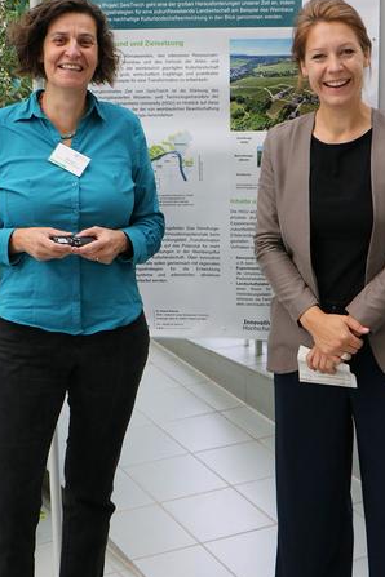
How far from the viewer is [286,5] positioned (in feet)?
8.77

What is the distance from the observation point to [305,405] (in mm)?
2461

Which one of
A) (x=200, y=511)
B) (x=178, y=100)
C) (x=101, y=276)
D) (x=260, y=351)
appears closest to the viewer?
(x=101, y=276)

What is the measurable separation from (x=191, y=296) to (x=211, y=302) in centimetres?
6

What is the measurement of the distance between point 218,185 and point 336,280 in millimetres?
564

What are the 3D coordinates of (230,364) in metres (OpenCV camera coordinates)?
(0.18, 0.35, 4.63)

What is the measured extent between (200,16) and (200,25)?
0.08 feet

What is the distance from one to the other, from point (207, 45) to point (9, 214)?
807 millimetres

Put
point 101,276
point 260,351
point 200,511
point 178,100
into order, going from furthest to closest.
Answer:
point 260,351
point 200,511
point 178,100
point 101,276

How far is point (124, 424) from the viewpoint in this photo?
247 centimetres

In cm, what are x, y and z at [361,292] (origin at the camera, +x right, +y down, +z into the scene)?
(39, 1, 233)

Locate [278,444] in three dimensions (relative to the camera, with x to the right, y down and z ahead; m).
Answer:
(0.22, 0.40, 2.56)

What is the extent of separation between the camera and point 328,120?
7.82 ft

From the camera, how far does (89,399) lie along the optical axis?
7.76 feet

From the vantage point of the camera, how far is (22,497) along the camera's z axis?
236 centimetres

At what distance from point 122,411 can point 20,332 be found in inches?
13.1

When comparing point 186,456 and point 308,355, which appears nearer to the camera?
point 308,355

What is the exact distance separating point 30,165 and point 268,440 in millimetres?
2215

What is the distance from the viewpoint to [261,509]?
11.6 ft

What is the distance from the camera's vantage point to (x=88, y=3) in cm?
233

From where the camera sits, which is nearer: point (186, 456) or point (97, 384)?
point (97, 384)

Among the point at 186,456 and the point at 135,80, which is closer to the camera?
the point at 135,80

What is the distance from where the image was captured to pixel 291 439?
2507 millimetres
